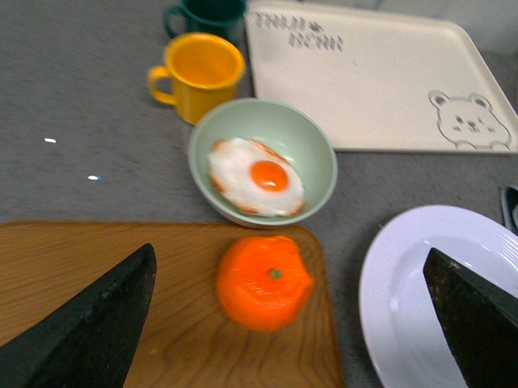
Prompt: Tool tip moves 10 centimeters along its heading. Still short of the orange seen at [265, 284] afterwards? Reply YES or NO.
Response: NO

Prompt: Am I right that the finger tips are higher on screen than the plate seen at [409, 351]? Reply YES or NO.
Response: YES.

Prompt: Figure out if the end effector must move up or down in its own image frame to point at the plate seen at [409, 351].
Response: Shift down.

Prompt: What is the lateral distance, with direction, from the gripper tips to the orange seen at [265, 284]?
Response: Maybe 0.6 centimeters left.

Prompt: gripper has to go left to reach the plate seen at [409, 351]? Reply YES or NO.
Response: NO

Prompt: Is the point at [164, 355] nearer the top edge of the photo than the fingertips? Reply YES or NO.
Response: NO.

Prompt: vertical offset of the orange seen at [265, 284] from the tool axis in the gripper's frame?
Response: Move 9.7 centimeters down.

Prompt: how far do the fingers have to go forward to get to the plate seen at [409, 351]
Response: 9.5 centimeters forward.

